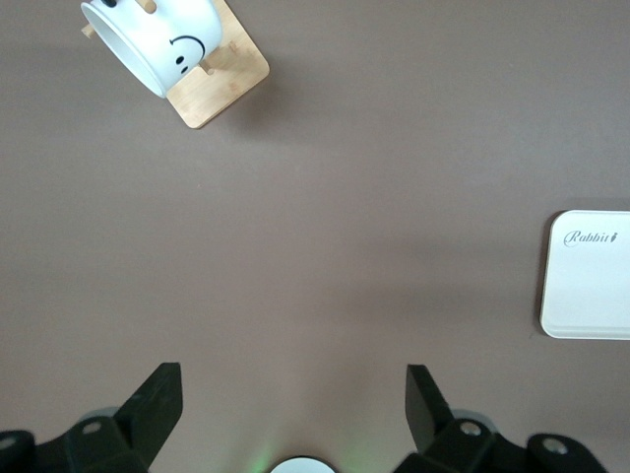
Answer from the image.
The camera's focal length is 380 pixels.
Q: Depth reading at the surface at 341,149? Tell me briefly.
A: Depth: 622mm.
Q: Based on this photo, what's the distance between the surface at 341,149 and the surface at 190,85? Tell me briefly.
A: It's about 259mm.
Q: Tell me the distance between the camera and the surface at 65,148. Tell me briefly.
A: Roughly 626mm from the viewpoint.
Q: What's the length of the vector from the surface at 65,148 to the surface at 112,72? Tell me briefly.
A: Roughly 148mm.
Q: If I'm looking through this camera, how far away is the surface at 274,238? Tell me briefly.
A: About 645mm.
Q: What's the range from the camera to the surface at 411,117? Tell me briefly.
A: I'd say 613mm.
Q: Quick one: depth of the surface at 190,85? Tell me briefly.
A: Estimated at 600mm.
